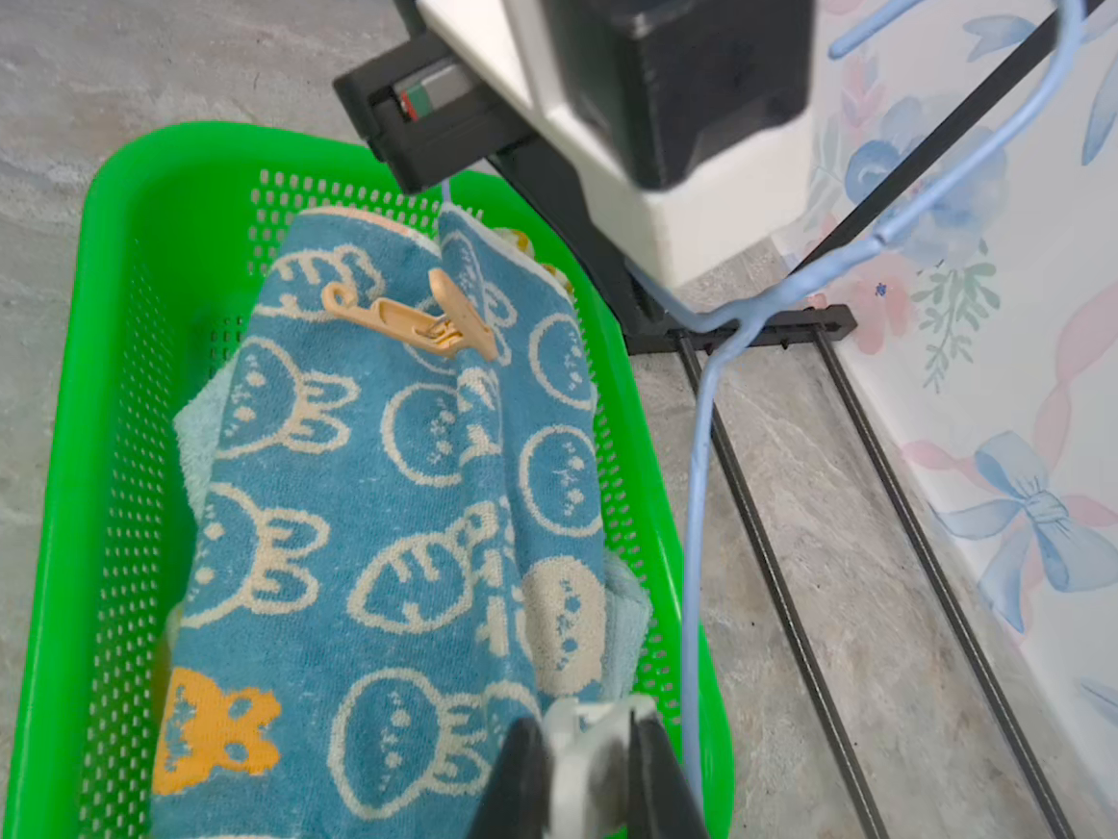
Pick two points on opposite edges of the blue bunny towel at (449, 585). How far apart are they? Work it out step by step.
Physical size ≈ 16.0 cm
Opposite edges: (199, 533), (605, 618)
Size in the image = √((605 − 199)² + (618 − 533)²) = 415 px
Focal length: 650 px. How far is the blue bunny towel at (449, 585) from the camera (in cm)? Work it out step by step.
Depth = focal length × physical size / size in the image = 650 × 16.0 / 415 = 25.1 cm
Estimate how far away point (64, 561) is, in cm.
21.7
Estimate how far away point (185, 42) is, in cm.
46.4
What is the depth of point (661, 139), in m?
0.088
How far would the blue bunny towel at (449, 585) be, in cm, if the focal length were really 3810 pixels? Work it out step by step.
Depth = focal length × physical size / size in the image = 3810 × 16.0 / 415 = 146.9 cm
